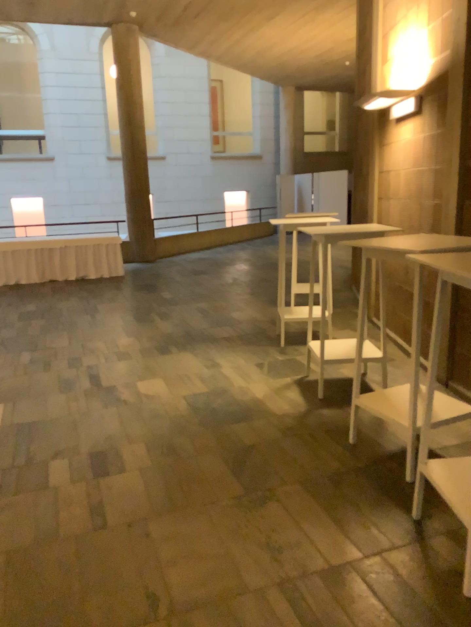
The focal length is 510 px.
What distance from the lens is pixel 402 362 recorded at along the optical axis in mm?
3822

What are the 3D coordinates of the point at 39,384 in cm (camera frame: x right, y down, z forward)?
(-155, 62, 409)

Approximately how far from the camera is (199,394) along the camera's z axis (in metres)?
3.79

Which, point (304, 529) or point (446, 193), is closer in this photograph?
point (304, 529)

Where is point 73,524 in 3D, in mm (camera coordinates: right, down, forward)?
(-729, 988, 2328)

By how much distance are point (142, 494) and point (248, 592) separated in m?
0.82

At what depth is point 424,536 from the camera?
216 centimetres

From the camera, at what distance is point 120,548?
216cm

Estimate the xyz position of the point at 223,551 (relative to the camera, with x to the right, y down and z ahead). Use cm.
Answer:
(-5, 101, 213)

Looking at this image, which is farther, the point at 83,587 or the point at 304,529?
the point at 304,529

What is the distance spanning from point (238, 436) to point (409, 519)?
116 centimetres

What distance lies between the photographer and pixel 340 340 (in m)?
3.99

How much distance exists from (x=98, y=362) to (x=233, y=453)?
80.4 inches

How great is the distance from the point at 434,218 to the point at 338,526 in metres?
2.50

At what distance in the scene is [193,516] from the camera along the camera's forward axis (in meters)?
2.36

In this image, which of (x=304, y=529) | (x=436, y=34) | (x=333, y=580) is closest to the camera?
(x=333, y=580)

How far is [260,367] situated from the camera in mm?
4297

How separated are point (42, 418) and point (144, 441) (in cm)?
84

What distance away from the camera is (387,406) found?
110 inches

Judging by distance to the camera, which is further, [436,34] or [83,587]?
[436,34]

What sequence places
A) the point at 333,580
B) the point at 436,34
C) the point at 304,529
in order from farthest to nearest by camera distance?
the point at 436,34 → the point at 304,529 → the point at 333,580

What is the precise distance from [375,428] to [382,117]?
131 inches

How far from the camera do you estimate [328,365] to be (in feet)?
12.4
